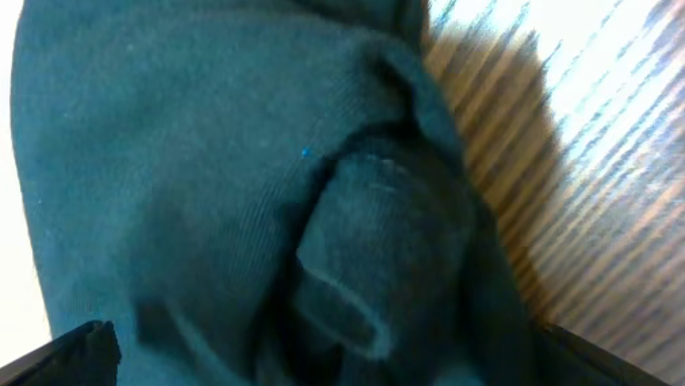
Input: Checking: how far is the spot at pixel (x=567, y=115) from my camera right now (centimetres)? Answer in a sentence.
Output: In camera coordinates, the spot at pixel (x=567, y=115) has a depth of 9 cm.
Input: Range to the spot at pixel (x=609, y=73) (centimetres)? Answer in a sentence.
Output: From the viewpoint of this photo, the spot at pixel (x=609, y=73) is 8 cm away.
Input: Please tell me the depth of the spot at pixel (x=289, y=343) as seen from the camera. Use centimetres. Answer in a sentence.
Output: In this image, the depth of the spot at pixel (x=289, y=343) is roughly 9 cm.
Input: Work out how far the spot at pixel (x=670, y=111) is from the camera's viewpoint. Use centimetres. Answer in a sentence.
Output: The camera sees the spot at pixel (x=670, y=111) at a depth of 8 cm.
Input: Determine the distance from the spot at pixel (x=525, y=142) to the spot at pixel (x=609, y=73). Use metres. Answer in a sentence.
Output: distance from the spot at pixel (x=525, y=142) to the spot at pixel (x=609, y=73) is roughly 0.02 m
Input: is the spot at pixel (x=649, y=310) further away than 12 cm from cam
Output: No
